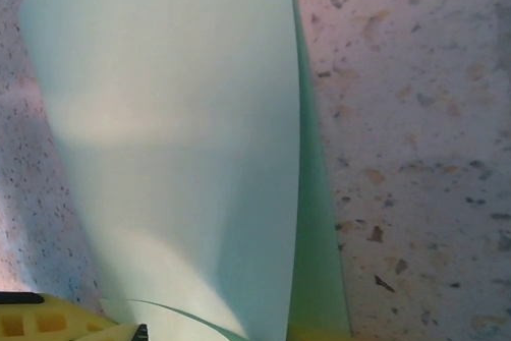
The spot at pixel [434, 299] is 0.0 cm above the counter.
